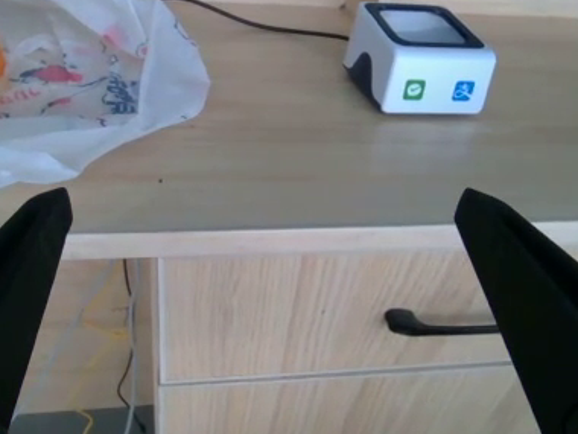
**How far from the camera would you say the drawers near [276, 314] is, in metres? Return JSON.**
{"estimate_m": 0.34}

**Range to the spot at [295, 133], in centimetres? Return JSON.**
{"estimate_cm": 40}

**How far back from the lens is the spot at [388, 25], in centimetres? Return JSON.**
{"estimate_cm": 45}

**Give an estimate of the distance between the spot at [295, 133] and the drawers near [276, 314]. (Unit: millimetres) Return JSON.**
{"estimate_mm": 142}

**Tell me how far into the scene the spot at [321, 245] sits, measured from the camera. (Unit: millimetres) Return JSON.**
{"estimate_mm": 303}

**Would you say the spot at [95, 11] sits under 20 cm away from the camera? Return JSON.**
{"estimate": false}

